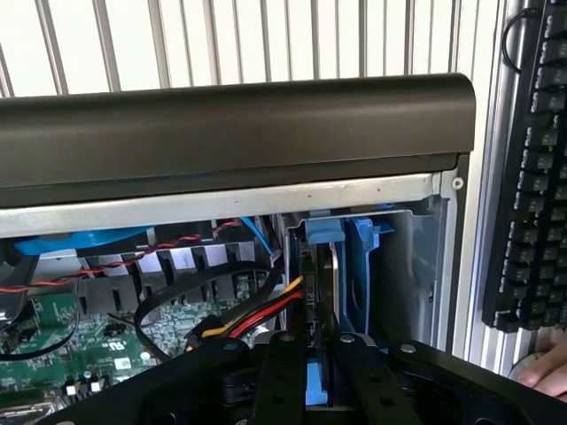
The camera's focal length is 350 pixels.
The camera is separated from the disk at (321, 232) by 15.2 cm.
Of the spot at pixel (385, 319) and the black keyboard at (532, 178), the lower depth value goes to the spot at pixel (385, 319).
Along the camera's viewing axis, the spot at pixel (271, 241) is 21.2 cm out.
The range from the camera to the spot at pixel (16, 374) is 31.1 cm.
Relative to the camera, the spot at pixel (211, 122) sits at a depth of 12.5 cm.
